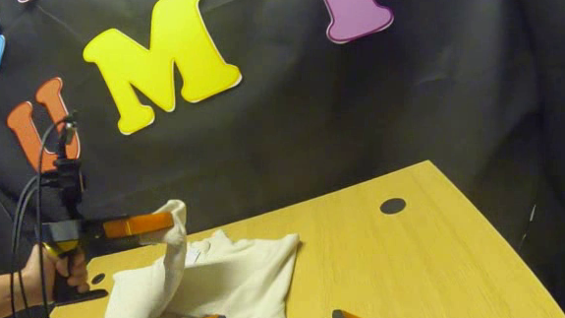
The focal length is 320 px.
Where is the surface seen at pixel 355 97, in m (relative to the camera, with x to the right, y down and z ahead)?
(0.164, -0.157, 0.690)

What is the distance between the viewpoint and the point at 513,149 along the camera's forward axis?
676 mm

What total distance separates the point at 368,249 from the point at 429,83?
0.447 m

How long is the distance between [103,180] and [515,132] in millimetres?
1135

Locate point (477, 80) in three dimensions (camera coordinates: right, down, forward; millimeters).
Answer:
(468, -222, 637)

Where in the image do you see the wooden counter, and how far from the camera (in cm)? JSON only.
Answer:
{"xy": [435, 286], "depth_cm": 38.4}

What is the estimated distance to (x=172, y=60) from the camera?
2.211 feet

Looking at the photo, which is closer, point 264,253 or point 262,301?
point 262,301

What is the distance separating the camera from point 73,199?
13.12 inches

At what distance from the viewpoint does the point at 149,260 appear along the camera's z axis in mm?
776

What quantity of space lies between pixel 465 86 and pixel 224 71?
0.568 metres

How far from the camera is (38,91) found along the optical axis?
2.299 feet

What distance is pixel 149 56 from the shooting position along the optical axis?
67.1 centimetres

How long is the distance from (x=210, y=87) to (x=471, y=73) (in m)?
0.618

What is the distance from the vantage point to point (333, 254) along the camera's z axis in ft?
1.798

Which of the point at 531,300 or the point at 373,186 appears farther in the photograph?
the point at 373,186

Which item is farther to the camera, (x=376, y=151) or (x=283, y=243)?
(x=376, y=151)

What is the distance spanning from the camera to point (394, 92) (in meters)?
0.676
